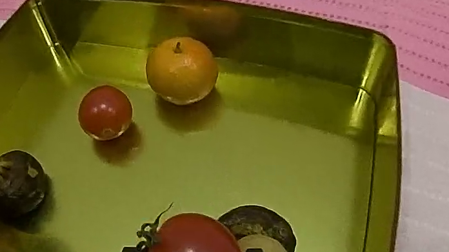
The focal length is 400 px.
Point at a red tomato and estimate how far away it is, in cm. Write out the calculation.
Pixel: (104, 109)
Opposite edges: (86, 132), (124, 94)
Span in the image = sqrt((124 - 86)**2 + (132 - 94)**2) = 54 px
True span ~ 3.0 cm
Distance from the camera = focal length * true span / span in the image = 400 * 3.0 / 54 = 22.2 cm
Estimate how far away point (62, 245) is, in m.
0.200
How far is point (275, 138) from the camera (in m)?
0.220
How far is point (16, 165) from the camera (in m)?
0.201
